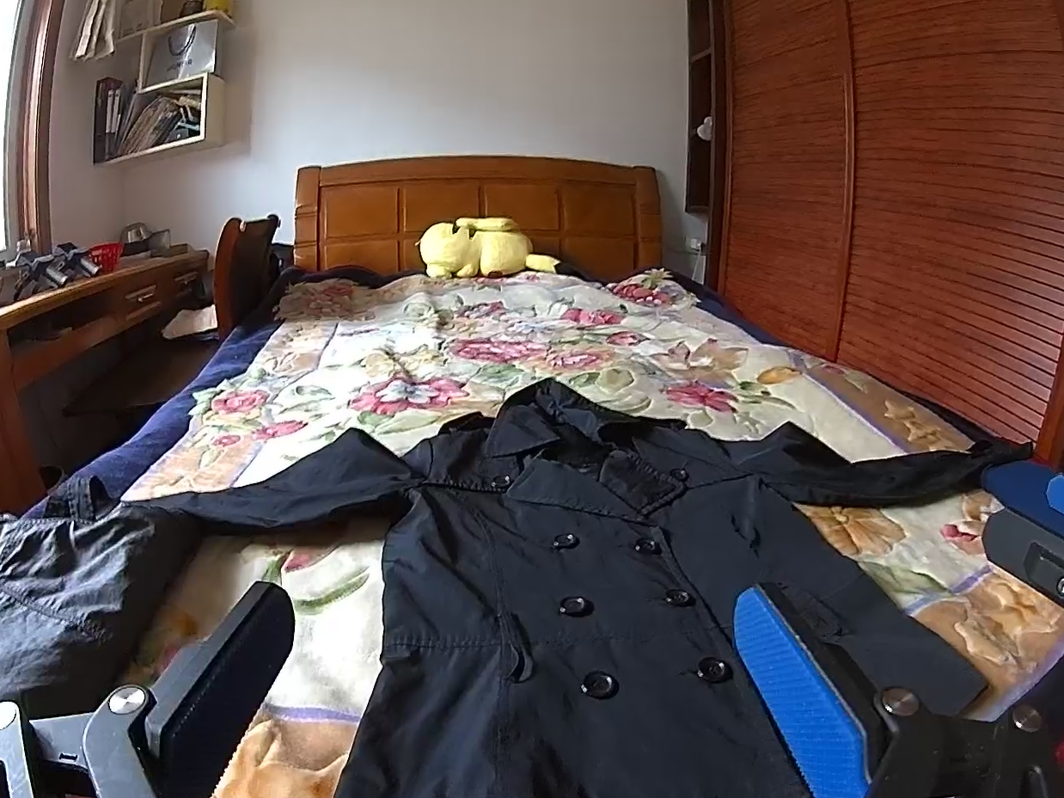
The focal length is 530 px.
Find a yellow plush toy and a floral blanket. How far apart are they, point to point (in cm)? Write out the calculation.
Yellow plush toy: pixel (490, 245), depth ≈ 163.1 cm
Floral blanket: pixel (399, 358), depth ≈ 106.8 cm
Difference across the image ≈ 48.5 cm
Depth difference = 163.1 − 106.8 = 56.3 cm
Straight-line distance = √(difference across the image² + depth difference²) = √(48.5² + 56.3²) = 74.3 cm
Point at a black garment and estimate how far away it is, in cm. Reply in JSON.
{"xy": [566, 691], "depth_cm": 32.6}
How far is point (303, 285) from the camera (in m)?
1.561
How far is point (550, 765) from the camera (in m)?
0.263
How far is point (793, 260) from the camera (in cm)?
127.2
